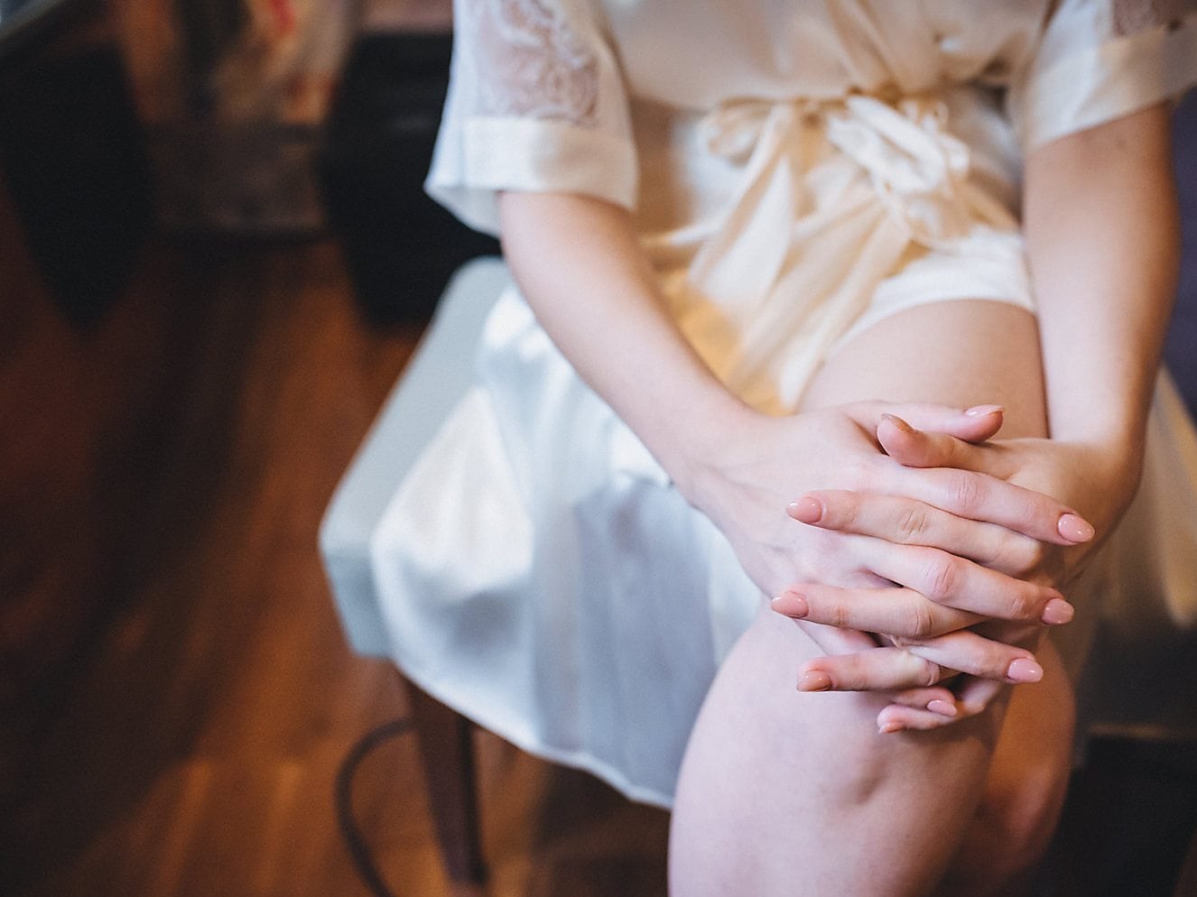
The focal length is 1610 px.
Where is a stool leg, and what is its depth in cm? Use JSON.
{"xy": [450, 783], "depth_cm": 125.3}
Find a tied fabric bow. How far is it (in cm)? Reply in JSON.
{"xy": [825, 222], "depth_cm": 104.4}
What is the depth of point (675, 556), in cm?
103.1
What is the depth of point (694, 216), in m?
1.105
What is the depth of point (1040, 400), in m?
0.991
